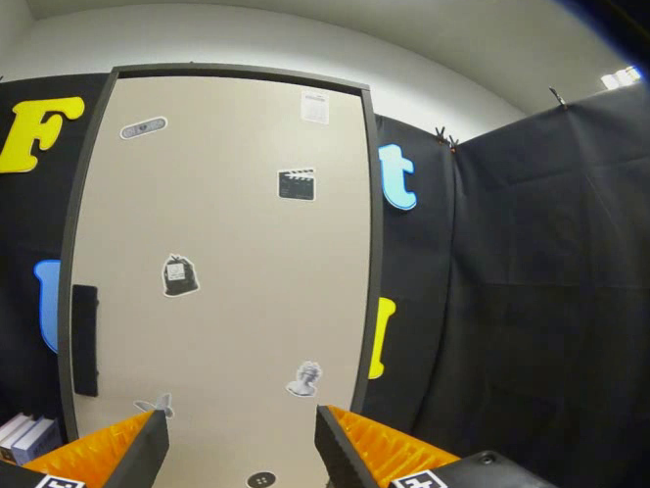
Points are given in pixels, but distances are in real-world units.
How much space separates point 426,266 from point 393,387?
1.867 feet

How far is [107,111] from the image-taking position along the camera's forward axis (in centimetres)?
31.4

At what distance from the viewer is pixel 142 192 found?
31.8cm

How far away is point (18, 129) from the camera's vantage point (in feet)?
1.978

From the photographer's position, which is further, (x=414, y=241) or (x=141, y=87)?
(x=414, y=241)

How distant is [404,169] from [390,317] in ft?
2.233

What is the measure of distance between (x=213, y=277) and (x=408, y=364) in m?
1.097

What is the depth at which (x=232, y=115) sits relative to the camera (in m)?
0.368

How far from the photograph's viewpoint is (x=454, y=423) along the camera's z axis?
990mm

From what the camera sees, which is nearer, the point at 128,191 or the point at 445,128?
the point at 128,191

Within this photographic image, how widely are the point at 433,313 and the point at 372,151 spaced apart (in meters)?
1.010

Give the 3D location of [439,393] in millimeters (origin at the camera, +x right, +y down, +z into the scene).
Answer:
(502, 654, 1117)

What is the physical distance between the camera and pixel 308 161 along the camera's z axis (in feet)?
1.293

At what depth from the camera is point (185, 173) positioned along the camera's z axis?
13.33 inches

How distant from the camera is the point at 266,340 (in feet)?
1.133

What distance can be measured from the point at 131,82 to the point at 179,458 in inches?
22.89

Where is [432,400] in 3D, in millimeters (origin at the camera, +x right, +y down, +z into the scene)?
(485, 699, 1131)

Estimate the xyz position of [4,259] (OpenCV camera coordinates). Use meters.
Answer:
(-0.861, 0.018, 0.552)

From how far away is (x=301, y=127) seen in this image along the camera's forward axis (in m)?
0.398

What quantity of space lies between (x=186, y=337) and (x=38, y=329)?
663 mm

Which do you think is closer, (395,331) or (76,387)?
(76,387)
